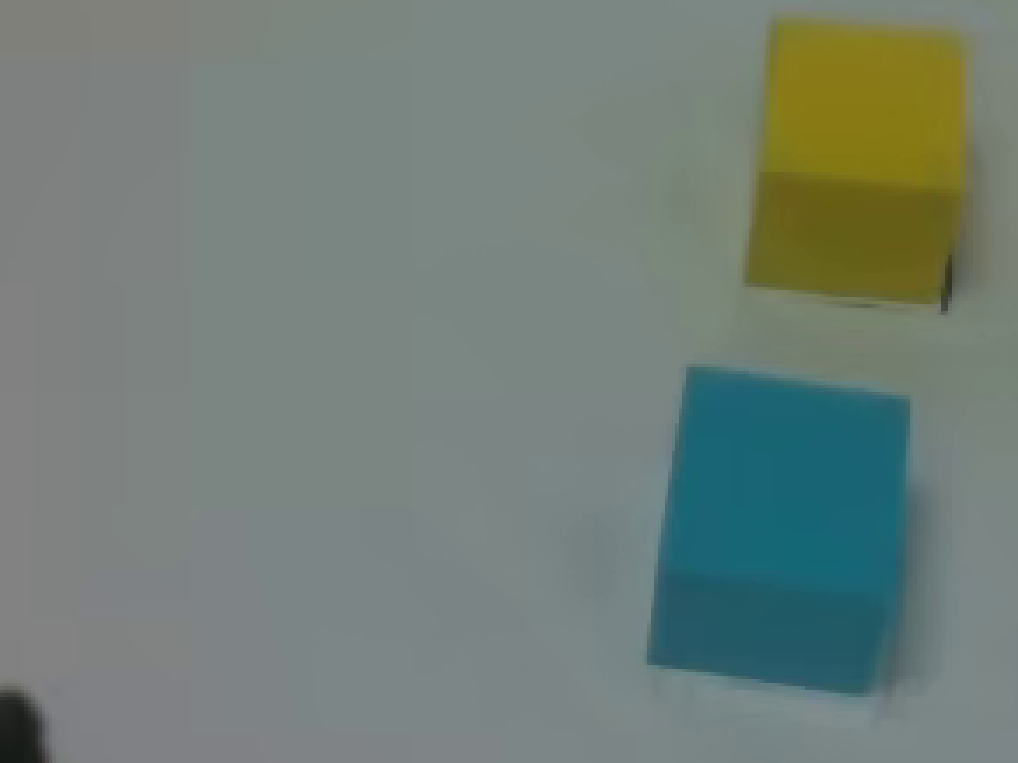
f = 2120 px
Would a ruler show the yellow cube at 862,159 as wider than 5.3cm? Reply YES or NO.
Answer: NO
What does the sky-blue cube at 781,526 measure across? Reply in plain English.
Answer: In reality, the sky-blue cube at 781,526 is 4.0cm wide.
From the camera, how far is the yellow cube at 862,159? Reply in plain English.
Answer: The yellow cube at 862,159 lies at roughly 41.2cm from the camera.
